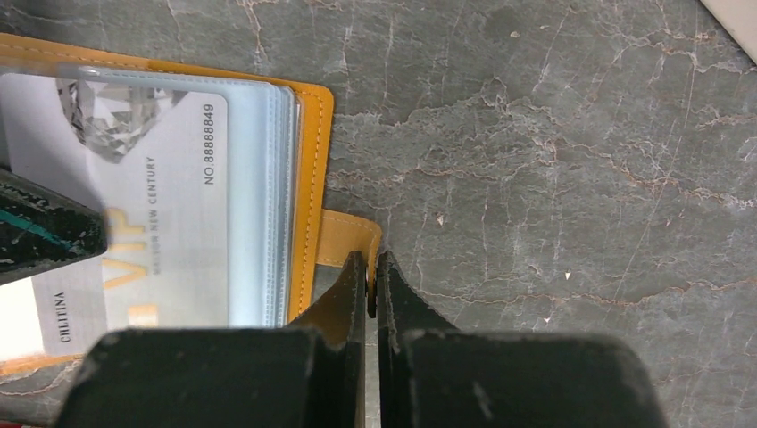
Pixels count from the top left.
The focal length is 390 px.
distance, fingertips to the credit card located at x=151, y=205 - 3.1 in
